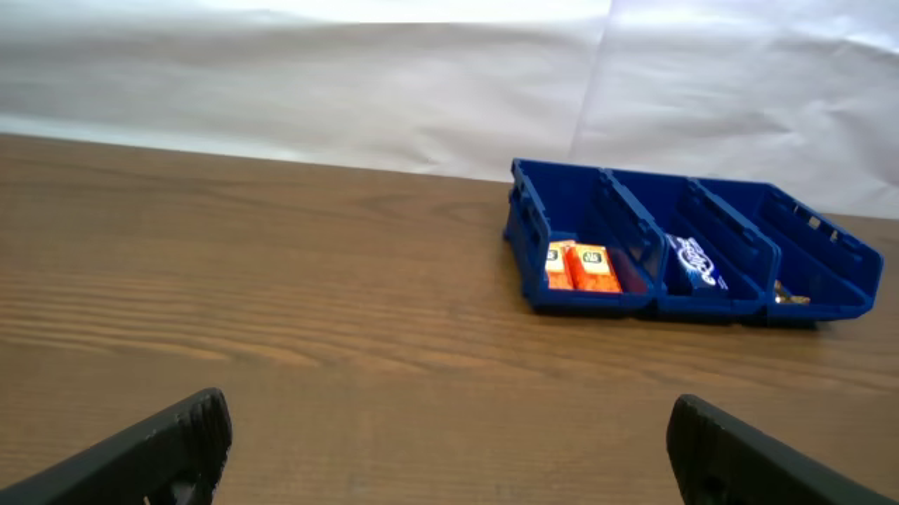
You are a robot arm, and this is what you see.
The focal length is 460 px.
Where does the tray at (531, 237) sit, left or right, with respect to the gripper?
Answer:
Should be right.
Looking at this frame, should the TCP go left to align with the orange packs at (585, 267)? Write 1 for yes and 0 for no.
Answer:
0
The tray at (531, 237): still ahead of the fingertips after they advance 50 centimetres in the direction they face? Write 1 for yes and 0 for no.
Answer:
0
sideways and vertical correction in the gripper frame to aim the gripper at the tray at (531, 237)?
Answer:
Aligning the claw with the tray at (531, 237) in gripper coordinates takes 6.2 centimetres to the right and 9.3 centimetres down.
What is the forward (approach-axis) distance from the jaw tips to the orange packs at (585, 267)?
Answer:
The orange packs at (585, 267): 29.0 centimetres.
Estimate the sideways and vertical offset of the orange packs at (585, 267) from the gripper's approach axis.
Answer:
Move the gripper 10.9 centimetres to the right and 11.6 centimetres down.
